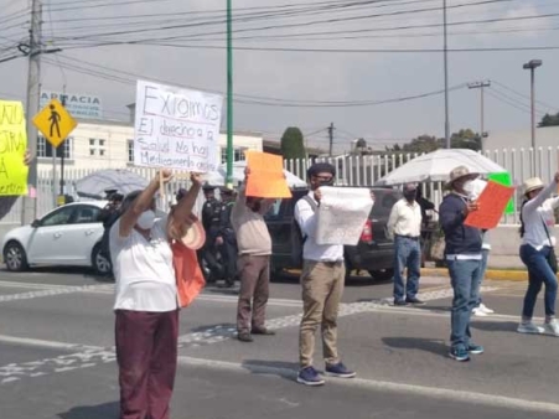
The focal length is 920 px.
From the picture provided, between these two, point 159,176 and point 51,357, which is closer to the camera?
point 159,176

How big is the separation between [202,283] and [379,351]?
11.5 ft

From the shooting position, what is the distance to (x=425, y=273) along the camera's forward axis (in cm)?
1770

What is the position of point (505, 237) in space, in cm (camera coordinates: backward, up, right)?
(-2026, -62, 500)

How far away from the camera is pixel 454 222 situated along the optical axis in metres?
8.65

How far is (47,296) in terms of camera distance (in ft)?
49.8

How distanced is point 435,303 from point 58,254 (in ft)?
30.2

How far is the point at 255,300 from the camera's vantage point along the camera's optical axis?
10.7 metres

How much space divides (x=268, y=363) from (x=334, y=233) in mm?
1933

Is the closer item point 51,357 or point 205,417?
point 205,417

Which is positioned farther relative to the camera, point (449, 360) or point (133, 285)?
point (449, 360)

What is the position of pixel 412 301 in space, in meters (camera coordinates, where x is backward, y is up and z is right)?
(-13.26, -1.34, 1.93)

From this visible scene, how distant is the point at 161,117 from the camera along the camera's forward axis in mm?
6793

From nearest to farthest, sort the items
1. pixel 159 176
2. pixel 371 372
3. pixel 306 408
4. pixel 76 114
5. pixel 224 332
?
pixel 159 176 < pixel 306 408 < pixel 371 372 < pixel 224 332 < pixel 76 114

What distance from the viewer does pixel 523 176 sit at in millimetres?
20515

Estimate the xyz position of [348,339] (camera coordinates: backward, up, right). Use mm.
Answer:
(-10322, -1465, 785)

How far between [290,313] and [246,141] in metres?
49.5

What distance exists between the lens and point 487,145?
4728cm

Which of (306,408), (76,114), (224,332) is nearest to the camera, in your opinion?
(306,408)

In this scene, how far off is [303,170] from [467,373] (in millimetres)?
15709

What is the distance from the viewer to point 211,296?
14.6 meters

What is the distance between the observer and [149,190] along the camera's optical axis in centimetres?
581

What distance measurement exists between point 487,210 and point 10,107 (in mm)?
5041
